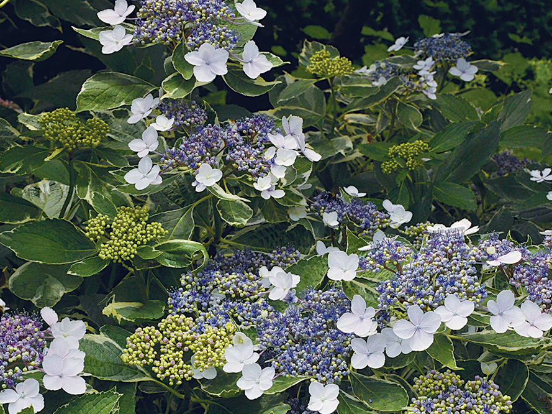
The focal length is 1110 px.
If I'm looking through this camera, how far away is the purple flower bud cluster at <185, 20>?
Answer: 1056mm, roughly.
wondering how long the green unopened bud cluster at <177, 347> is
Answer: around 94mm
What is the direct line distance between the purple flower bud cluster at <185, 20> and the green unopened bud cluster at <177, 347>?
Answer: 318mm
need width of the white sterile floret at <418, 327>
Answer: It's about 31mm across.
